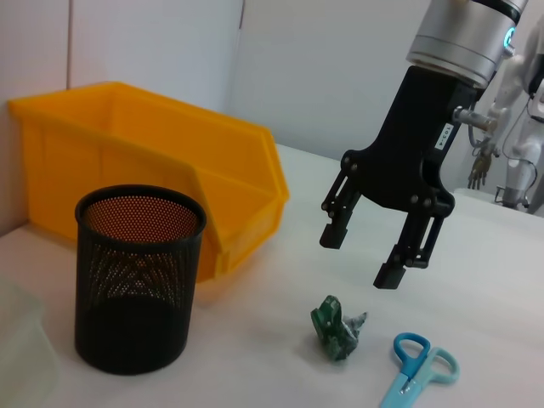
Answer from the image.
So how far away from us is the trash can @ column 138, row 231 in this picture in centimeters? Tell me briefly. Maybe 38.0 cm.
So how far away from us is the scissors @ column 416, row 374 in this picture in centimeters? Tell me briefly. Maybe 38.6 cm.
In this image, is the trash can @ column 138, row 231 narrower than 10 cm? Return a boolean. True
What is the real-world size of the trash can @ column 138, row 231 at its longest in centimeters? Tell me briefly. 12.7 cm end to end.
